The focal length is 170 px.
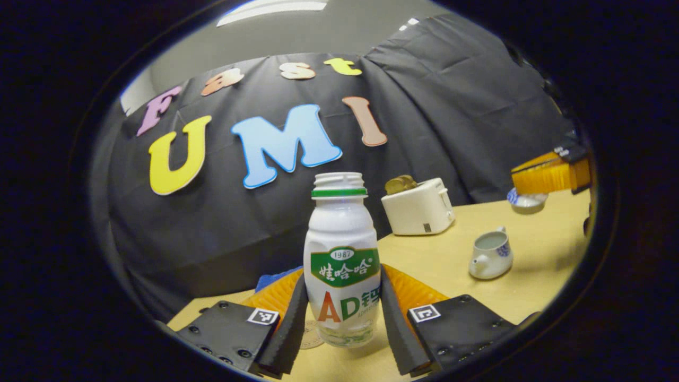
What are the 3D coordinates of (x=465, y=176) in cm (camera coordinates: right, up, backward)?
(56.3, 8.7, -59.8)

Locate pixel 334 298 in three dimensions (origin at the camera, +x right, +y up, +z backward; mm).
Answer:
(-3, -74, -86)

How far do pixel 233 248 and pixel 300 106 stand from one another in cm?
53.0

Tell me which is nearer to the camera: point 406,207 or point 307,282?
point 307,282

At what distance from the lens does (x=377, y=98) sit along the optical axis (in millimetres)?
668

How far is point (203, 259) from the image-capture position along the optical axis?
0.321 m

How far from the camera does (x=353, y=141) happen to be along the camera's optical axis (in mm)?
539

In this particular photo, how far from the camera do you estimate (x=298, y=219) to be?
1.412 feet

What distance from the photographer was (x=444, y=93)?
619mm

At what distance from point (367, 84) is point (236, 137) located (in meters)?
0.651

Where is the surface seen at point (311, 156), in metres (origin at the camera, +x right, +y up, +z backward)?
(-0.079, 0.120, -0.469)

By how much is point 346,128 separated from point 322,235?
52.5cm

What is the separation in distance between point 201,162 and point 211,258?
1.009 feet

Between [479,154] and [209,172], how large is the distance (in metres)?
1.055

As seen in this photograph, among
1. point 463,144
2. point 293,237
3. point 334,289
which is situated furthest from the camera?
point 463,144

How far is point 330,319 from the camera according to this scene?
0.280 ft

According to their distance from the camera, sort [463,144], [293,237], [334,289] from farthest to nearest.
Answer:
[463,144] > [293,237] > [334,289]

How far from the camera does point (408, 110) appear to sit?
64.7cm

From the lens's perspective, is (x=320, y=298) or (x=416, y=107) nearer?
(x=320, y=298)

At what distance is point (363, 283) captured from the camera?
0.297ft

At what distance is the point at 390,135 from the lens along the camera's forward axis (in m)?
0.643

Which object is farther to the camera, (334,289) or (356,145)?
(356,145)

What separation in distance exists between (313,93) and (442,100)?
64.2cm
